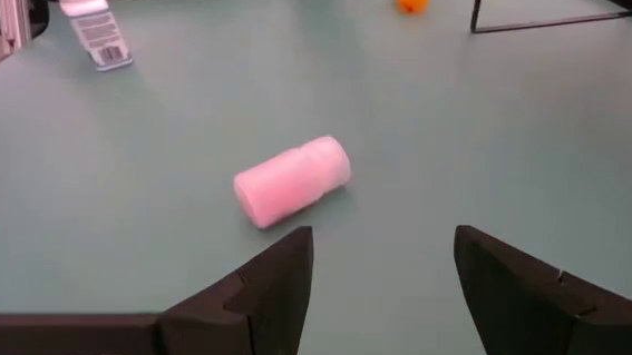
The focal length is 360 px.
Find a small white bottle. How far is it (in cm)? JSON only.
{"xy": [103, 42], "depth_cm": 35.6}
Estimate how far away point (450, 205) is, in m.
0.218
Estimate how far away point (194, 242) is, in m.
0.207
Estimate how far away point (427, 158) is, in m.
0.251
